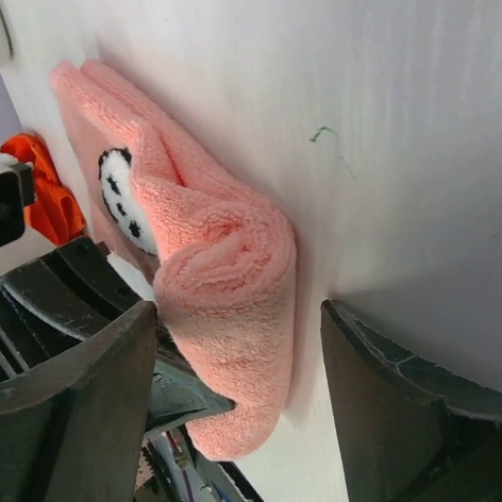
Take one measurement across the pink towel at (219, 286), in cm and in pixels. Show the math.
Actual size ≈ 16.0 cm
Edges: (122, 77), (279, 413)
Size in the image = √((279 - 122)² + (413 - 77)²) = 371 px
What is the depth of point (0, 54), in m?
0.427
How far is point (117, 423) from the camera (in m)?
0.101
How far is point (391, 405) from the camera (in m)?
0.080
